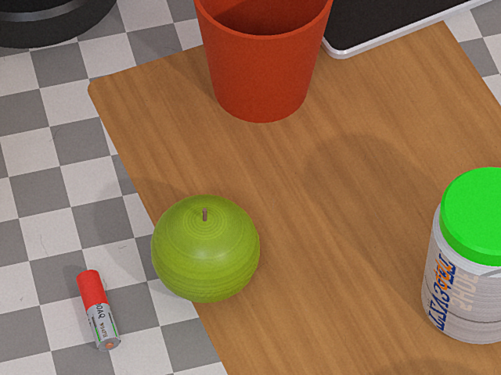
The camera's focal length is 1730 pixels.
Length of the straight line joining the battery seen at x=98, y=310 and point x=405, y=12 (inches)?
=> The real-world distance between the battery seen at x=98, y=310 and point x=405, y=12 is approximately 12.2 inches.
When you look at this picture and think about how far things are from the camera, which would you say is nearer, point x=475, y=287 or point x=326, y=27?
=> For point x=475, y=287 versus point x=326, y=27, closer to the camera is point x=475, y=287.
Relative to the camera, is the battery seen at x=98, y=310 nearer than point x=380, y=4? (yes/no)
=> Yes.
the depth at point x=173, y=299 (inches)?
=> The range from the camera to point x=173, y=299 is 40.9 inches.
So how far is point x=349, y=258 from point x=380, y=4 (inches)?
=> Measured point to point, point x=349, y=258 and point x=380, y=4 are 8.0 inches apart.
